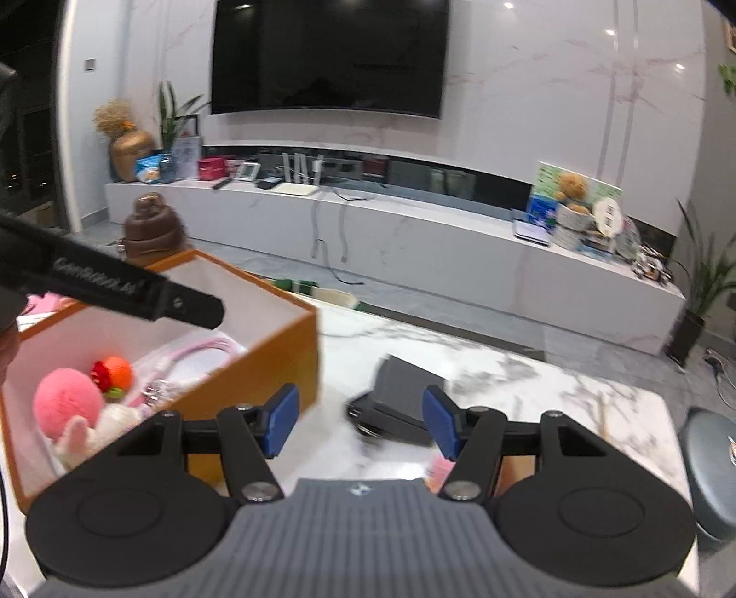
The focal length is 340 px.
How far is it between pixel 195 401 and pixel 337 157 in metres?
1.512

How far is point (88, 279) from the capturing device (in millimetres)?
88

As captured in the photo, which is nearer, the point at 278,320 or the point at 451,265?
the point at 278,320

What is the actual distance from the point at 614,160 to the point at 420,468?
1466 mm

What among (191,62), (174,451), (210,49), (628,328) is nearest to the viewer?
(174,451)

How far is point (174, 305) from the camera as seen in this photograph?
14.0cm

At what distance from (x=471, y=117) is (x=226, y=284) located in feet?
4.213

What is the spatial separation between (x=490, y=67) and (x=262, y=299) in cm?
135.9

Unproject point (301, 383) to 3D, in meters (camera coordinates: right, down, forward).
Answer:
(-0.057, 0.070, 0.320)

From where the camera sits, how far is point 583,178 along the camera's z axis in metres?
1.109

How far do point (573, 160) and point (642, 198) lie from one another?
0.370 m

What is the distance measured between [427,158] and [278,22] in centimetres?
96.6

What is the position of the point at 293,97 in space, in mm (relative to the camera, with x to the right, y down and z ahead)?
(-311, -962, 1329)

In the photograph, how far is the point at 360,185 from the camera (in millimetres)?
1524

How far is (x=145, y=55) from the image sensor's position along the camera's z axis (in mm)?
1508

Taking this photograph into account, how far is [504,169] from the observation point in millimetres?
1277

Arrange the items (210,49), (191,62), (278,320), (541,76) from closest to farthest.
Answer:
(278,320)
(541,76)
(210,49)
(191,62)

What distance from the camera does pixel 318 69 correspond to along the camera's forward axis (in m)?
1.221

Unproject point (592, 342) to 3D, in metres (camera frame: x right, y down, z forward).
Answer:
(0.939, 0.135, 1.175)

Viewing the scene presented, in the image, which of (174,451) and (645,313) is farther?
(645,313)

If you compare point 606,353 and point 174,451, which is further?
point 606,353

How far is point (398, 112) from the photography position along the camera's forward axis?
1227 mm

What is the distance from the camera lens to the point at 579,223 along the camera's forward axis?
43.59 inches
